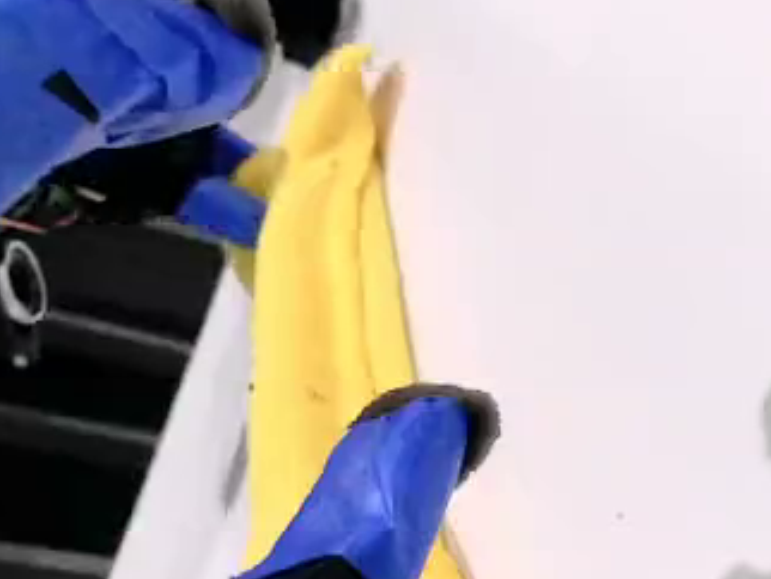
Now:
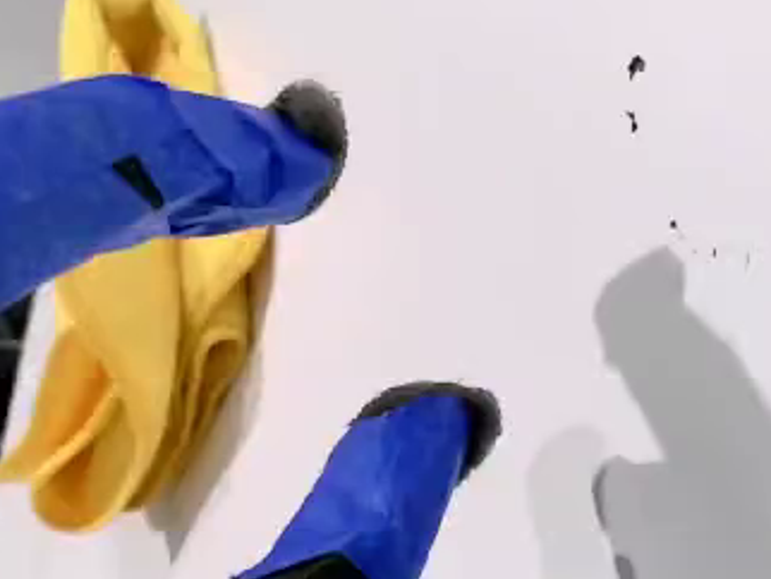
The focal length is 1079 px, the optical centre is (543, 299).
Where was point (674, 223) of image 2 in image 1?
out of view
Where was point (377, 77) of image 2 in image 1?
[574, 185]
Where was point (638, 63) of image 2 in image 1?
out of view
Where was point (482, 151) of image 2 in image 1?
[677, 284]
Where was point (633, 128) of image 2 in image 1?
out of view
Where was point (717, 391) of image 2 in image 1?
out of view
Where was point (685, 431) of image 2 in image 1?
out of view
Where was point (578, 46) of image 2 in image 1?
out of view
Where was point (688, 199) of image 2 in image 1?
out of view
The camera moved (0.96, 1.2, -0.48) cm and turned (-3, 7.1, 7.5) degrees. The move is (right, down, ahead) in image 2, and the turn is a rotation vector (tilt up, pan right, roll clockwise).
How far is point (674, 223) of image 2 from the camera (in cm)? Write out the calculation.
In image 1: out of view, so can't triangulate
Depth ~ 14.8 cm
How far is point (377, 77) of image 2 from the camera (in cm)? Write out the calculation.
In image 1: (574, 185)
Lens distortion: small
With the camera's turn undone = (574, 185) rotated by (3, -7.1, -7.5) degrees = (421, 133)
Shift in y = 133 - 77 = 56 px
Pixels from centre = 133 - 299 = -166 px
Depth = (focal length * move down - pixels from centre * move ahead) / shift = (1079 * 1.2 - (-166) * (-0.48)) / 56 = (1294.8 - 79.68) / 56 = 1215.12 / 56 = 21.7 cm
